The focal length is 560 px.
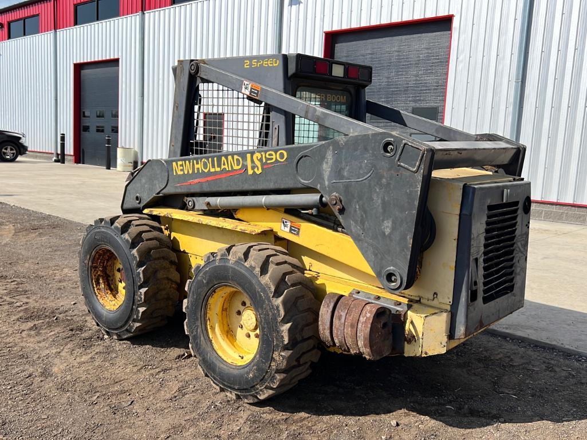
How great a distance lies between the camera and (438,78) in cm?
1220

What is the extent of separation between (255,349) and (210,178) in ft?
4.14

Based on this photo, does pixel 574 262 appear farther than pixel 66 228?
No

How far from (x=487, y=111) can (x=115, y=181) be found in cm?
1105

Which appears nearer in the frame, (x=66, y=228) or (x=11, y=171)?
(x=66, y=228)

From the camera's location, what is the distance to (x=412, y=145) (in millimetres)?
2859

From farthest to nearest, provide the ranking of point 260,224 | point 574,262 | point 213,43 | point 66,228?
point 213,43 → point 66,228 → point 574,262 → point 260,224

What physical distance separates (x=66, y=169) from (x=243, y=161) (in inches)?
739

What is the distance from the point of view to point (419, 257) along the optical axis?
126 inches

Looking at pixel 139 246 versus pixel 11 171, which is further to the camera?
pixel 11 171

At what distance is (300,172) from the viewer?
3.44 m

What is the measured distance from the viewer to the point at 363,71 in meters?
4.46

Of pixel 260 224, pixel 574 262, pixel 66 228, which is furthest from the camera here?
pixel 66 228

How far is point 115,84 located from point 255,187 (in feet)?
63.4

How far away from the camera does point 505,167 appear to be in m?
4.10

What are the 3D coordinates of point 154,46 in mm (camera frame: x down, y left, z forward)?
(-5934, 4724, 19047)

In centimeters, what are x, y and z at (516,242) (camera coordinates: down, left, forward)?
(14, -142, 356)

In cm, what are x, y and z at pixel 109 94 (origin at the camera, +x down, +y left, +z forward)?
(-486, 714, 2164)

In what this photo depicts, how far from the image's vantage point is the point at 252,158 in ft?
12.2

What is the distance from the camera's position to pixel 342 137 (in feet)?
10.5

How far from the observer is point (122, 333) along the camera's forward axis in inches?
175

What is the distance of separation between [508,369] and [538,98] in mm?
8093

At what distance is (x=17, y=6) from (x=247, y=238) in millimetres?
28330
